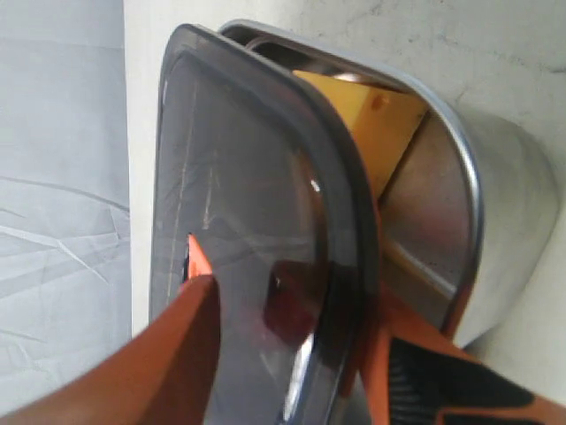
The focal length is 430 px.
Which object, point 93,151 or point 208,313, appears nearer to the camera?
point 208,313

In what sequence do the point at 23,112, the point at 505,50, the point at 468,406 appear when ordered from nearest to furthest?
the point at 468,406, the point at 505,50, the point at 23,112

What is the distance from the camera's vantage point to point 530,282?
0.496 feet

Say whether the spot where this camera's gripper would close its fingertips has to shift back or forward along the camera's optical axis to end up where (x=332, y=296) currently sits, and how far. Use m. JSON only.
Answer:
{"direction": "back", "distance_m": 0.030}

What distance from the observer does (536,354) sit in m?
0.150

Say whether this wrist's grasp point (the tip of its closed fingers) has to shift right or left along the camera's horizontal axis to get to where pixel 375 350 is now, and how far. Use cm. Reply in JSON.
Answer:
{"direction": "right", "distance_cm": 1.9}

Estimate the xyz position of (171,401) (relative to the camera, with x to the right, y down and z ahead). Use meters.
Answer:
(-0.019, 0.035, 0.074)

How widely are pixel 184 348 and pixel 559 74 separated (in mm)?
136

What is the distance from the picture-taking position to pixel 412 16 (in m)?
0.183

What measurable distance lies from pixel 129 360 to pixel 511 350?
139mm

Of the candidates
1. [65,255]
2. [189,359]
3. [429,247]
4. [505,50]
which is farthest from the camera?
[65,255]

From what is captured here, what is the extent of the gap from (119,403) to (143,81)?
0.459 m

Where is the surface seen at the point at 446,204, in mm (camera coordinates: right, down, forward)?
(64, 4, 171)

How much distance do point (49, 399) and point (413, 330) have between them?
6.4 centimetres

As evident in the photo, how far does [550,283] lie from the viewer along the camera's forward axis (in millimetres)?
146

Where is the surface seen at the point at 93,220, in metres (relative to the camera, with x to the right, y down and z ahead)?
(-0.255, 0.038, 0.593)

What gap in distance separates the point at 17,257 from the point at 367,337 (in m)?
0.566

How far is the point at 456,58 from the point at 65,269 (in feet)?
1.852

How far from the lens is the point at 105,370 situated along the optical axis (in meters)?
0.073

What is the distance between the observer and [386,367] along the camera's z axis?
0.297 ft

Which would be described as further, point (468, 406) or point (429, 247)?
point (429, 247)

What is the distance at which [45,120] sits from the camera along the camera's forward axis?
54.1cm

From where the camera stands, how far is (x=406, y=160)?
0.180 metres

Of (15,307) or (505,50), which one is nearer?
(505,50)

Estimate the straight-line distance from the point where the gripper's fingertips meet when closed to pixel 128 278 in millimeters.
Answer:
566

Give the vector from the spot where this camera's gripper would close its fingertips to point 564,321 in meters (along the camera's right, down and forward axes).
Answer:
(0.090, 0.010, 0.023)

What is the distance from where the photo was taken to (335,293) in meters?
0.089
